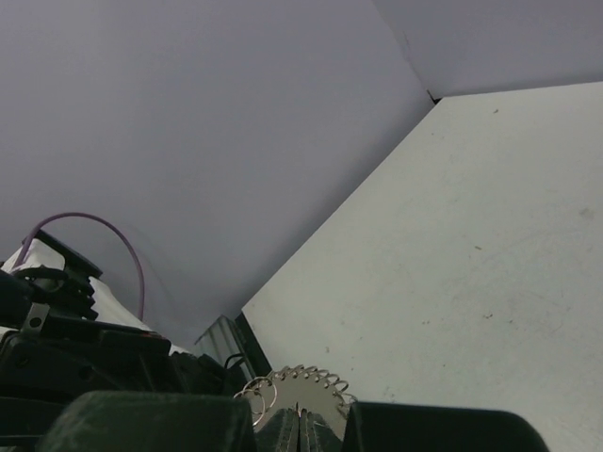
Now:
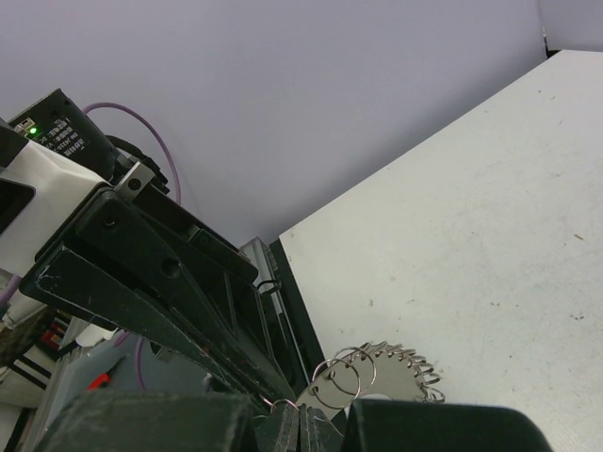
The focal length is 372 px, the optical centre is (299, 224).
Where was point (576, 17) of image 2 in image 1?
[443, 72]
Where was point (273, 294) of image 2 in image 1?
[242, 364]
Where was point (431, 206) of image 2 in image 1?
[365, 250]
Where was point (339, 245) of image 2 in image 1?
[294, 304]
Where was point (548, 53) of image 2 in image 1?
[435, 101]
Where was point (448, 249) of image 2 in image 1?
[383, 284]
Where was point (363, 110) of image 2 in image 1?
[291, 180]
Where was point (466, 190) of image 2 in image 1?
[390, 229]
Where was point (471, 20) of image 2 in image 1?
[363, 89]
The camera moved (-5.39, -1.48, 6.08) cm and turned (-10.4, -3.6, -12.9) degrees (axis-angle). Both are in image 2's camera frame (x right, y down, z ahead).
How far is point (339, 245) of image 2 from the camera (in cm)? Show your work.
In image 1: (294, 304)
Lens distortion: small
Corrected for the turn = (294, 304) rotated by (10.4, 3.6, 12.9) degrees = (307, 235)
Disparity in x = 307 − 339 = -32 px
Pixels from centre = 307 − 299 = 8 px
Depth = (focal length × move right − pixels from centre × move ahead) ÷ disparity = (372 × (-5.39) − 8 × 6.08) ÷ (-32) = (-2005.08 − 48.64) ÷ (-32) = -2053.72 ÷ (-32) = 64.2 cm
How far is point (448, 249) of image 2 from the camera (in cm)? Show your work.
In image 1: (383, 284)
Lens distortion: small
Corrected for the turn = (383, 284) rotated by (10.4, 3.6, 12.9) degrees = (398, 237)
Disparity in x = 398 − 448 = -50 px
Pixels from centre = 398 − 299 = 99 px
Depth = (focal length × move right − pixels from centre × move ahead) ÷ disparity = (372 × (-5.39) − 99 × 6.08) ÷ (-50) = (-2005.08 − 601.92) ÷ (-50) = -2607 ÷ (-50) = 52.1 cm
